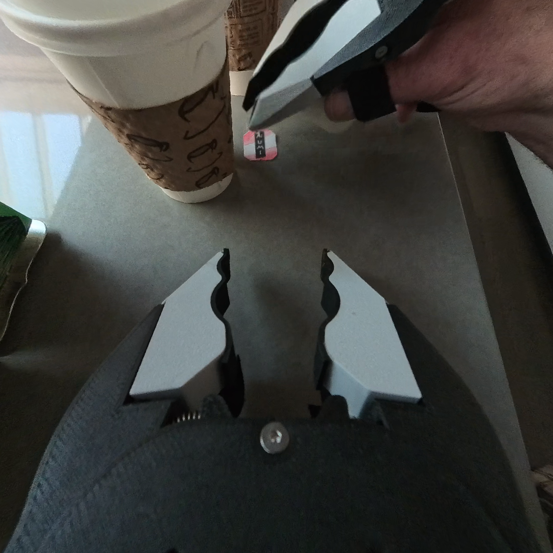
The spot at (107, 158) — depth? (in mm) Tell me briefly. Roughly 196 mm from the viewpoint.
The spot at (409, 289) — depth? (in mm) Tell me briefly. Roughly 164 mm from the viewpoint.
The spot at (196, 252) — depth? (in mm) Tell me briefly. Roughly 170 mm from the viewpoint.
